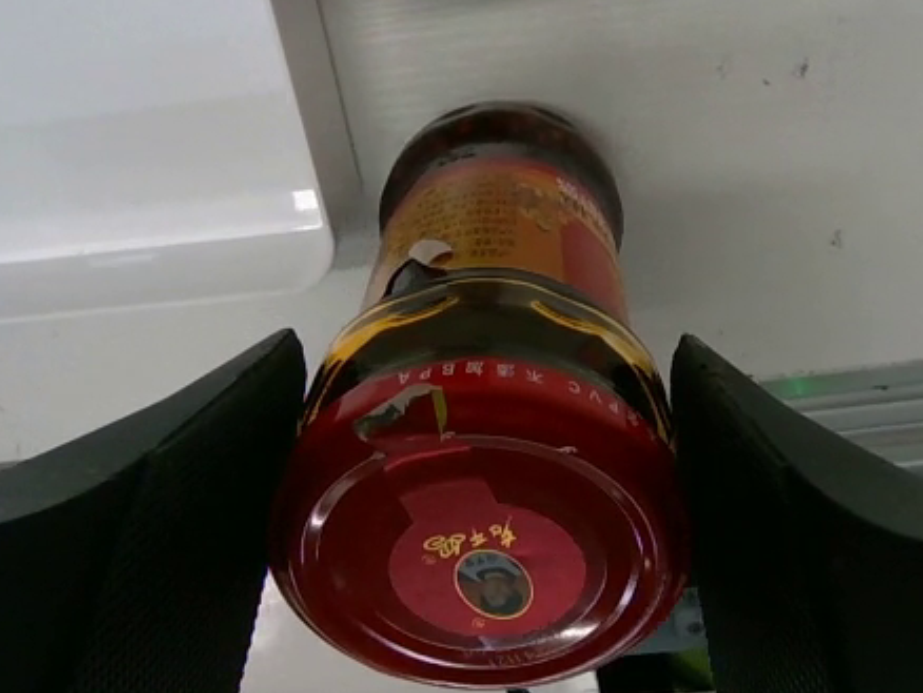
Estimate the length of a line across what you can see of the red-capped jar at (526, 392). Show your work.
Physical size: about 5.5 cm
Endpoints: (303, 423), (656, 374)
Size in the image = sqrt((656 - 303)^2 + (423 - 374)^2) = 356 px
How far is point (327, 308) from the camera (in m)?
0.269
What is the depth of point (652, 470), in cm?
11.4
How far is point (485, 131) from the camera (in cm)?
20.8
